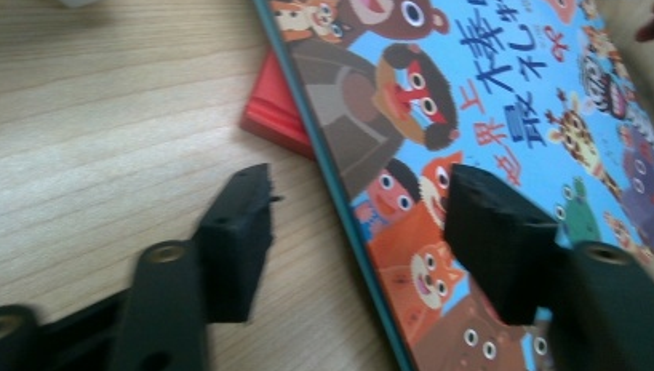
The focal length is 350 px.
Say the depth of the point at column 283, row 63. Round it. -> around 12 centimeters
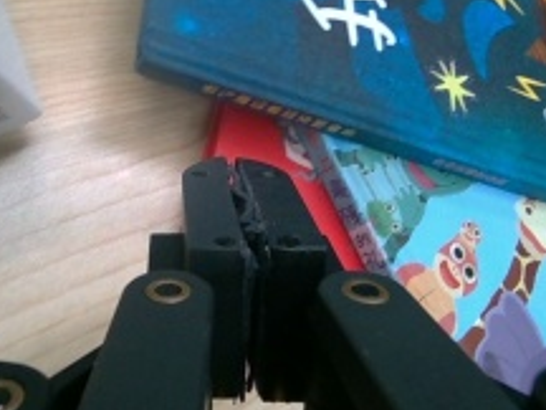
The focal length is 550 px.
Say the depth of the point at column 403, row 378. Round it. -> around 6 centimeters
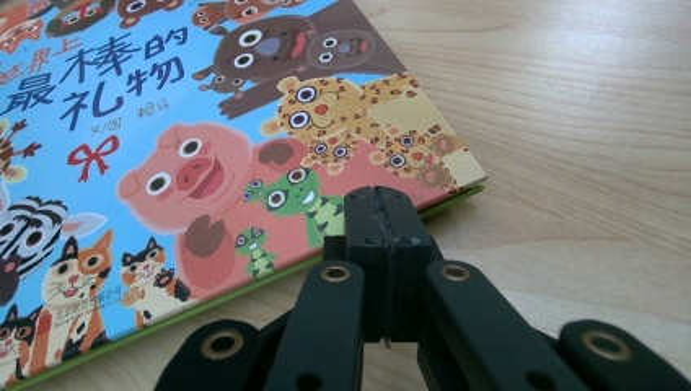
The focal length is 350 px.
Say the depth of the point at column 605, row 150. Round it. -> around 13 centimeters
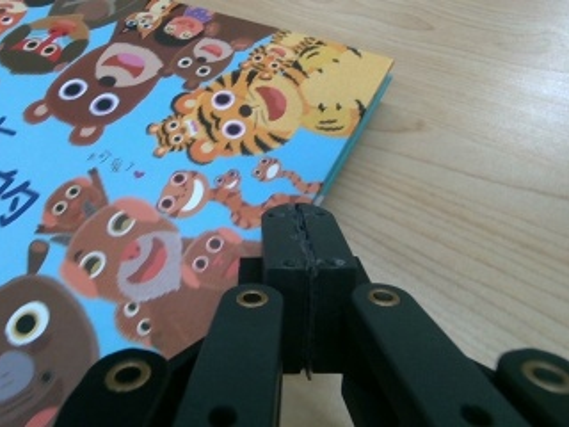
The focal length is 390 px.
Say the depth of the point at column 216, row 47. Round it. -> around 15 centimeters
